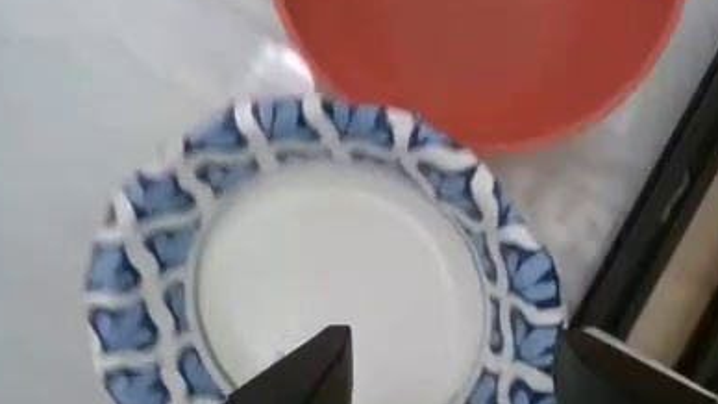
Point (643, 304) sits 277 millimetres from the camera.
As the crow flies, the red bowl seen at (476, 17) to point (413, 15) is 30 millimetres.
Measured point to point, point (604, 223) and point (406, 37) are 134 millimetres apart.
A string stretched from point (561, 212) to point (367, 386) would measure 129 millimetres.
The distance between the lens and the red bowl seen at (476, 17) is 284 millimetres.
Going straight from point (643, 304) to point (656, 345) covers 22 millimetres.
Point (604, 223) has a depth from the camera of 294 millimetres.
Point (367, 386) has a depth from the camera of 282 millimetres.
